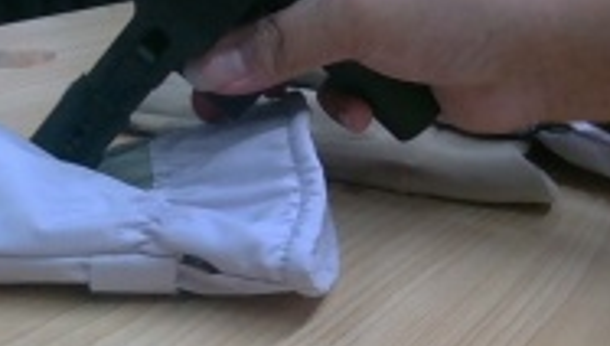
> Could you check if the spot at column 448, row 243 is closer to the camera than 4.8 inches? Reply YES or NO.
NO
> How far is the spot at column 507, row 158 from me, looking through this camera?
About 12.4 inches
> how far away is the spot at column 442, row 24 from the spot at column 507, row 158
About 4.2 inches
> Is the distance from the camera to the spot at column 526, row 217 smaller than the distance from the camera to the spot at column 442, row 24? Reply YES or NO.
NO
> From this vantage point, how far off is the spot at column 236, row 145?
About 9.8 inches
